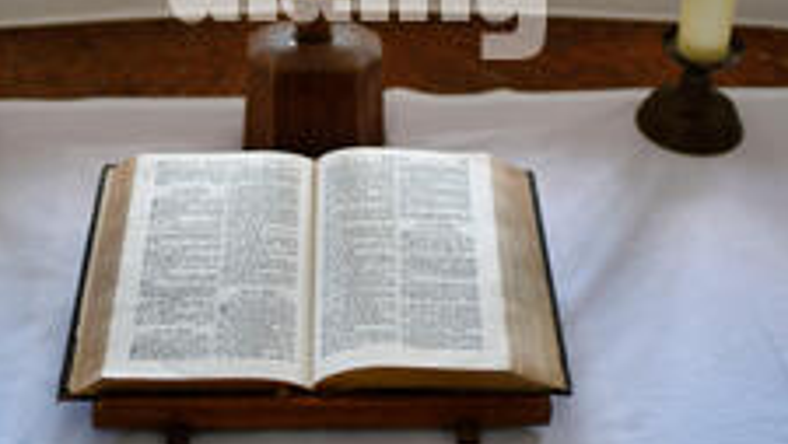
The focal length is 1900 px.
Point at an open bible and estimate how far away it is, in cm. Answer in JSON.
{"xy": [316, 277], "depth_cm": 159.0}
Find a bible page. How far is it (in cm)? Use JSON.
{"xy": [215, 270], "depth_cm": 158.6}
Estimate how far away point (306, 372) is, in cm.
151.7
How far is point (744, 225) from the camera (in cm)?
177.8
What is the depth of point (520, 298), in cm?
158.2
